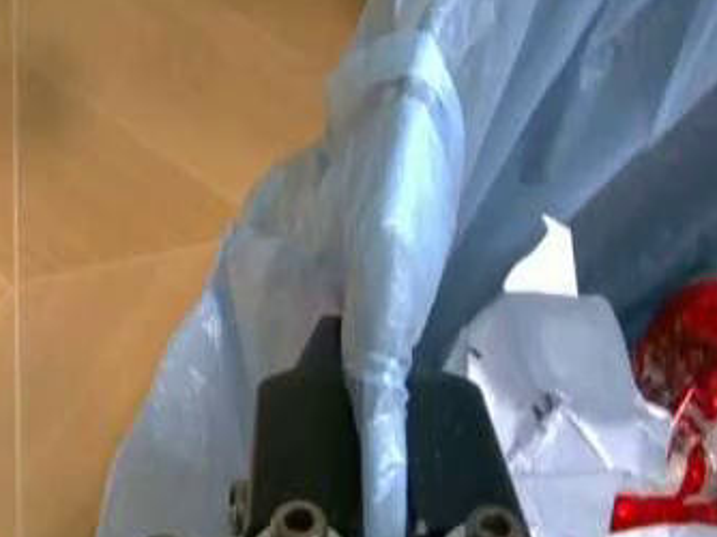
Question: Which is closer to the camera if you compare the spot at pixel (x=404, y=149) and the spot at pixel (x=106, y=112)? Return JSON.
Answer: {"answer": "spot at pixel (x=404, y=149)"}

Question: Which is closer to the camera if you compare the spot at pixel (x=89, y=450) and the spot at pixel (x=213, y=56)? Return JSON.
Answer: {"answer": "spot at pixel (x=89, y=450)"}

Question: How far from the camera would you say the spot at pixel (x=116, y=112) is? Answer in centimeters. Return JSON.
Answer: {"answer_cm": 60.8}

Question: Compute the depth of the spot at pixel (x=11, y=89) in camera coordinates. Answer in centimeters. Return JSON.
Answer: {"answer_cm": 60.9}

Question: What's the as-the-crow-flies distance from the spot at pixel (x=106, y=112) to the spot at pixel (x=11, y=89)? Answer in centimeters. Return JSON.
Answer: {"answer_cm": 8.9}

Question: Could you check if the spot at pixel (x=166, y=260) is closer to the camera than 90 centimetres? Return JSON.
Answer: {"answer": true}

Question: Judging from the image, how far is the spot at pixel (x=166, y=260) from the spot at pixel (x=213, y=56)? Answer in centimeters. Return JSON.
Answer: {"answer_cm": 17.8}

